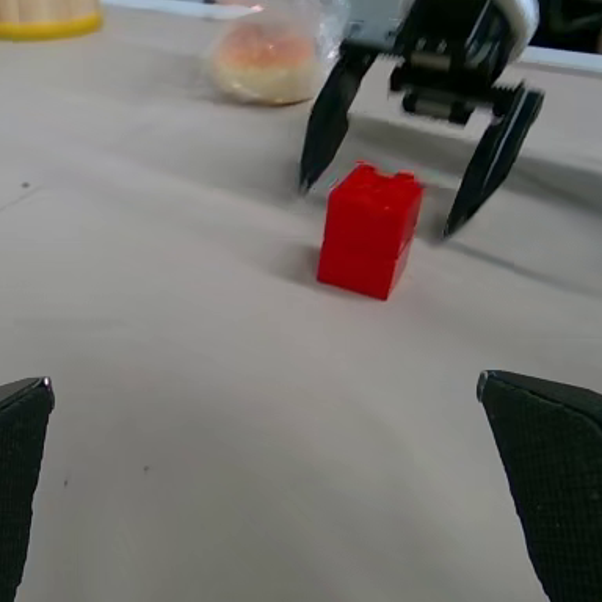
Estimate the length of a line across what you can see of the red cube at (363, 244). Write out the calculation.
Actual span ≈ 4.8 cm
Edge pixels: (352, 290), (382, 173)
Span in pixels = √((382 - 352)² + (290 - 173)²) = 121 px
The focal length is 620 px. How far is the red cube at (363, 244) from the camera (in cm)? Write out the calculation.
Depth = focal length · actual span / span in pixels = 620 · 4.8 / 121 = 24.6 cm
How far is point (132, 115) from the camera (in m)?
0.420
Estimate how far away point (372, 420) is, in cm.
19.7
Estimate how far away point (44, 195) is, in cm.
31.6
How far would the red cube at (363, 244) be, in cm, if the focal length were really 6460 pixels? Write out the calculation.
Depth = focal length · actual span / span in pixels = 6460 · 4.8 / 121 = 256.3 cm
